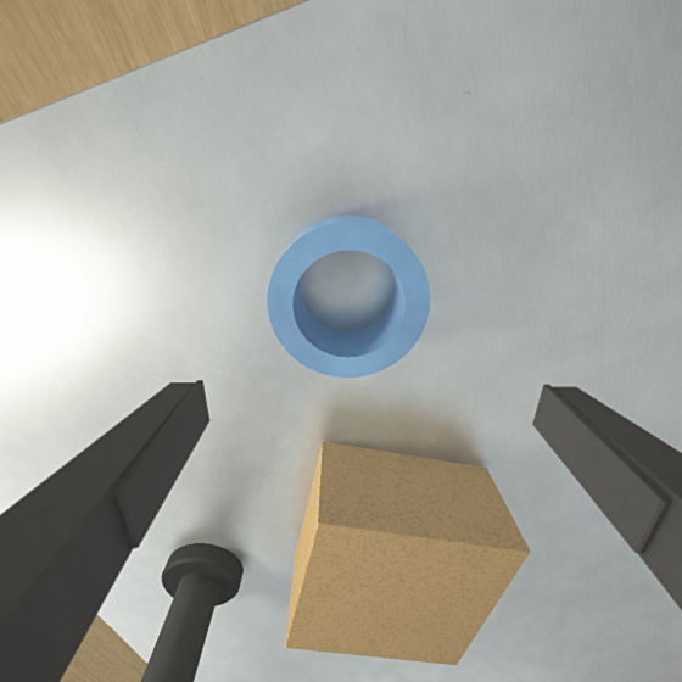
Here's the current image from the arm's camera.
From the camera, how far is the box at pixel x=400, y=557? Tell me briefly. Seen from the camera, the box at pixel x=400, y=557 lies at a depth of 0.278 meters.
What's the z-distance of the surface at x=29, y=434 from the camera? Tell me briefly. The camera is separated from the surface at x=29, y=434 by 0.337 meters.
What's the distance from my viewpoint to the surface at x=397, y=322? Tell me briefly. The surface at x=397, y=322 appears at a camera distance of 0.250 meters.
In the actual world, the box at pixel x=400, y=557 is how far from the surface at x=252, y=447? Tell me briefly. Going straight from the box at pixel x=400, y=557 to the surface at x=252, y=447 covers 0.165 meters.
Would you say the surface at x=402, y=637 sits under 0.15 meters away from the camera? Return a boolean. False
